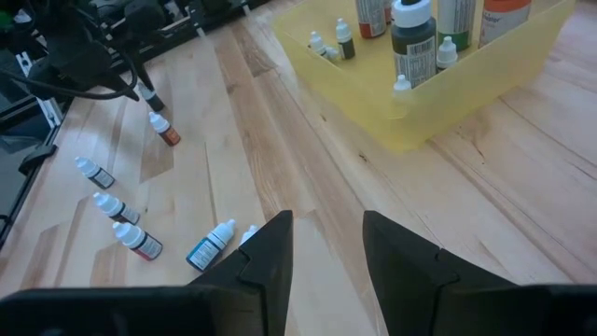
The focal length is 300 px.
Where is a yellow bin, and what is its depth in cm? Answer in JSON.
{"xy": [403, 119], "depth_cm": 23.0}
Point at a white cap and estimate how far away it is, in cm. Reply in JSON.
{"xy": [411, 15], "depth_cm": 23.8}
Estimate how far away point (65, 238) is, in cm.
33.5
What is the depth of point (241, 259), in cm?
7.0
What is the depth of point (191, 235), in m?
0.28
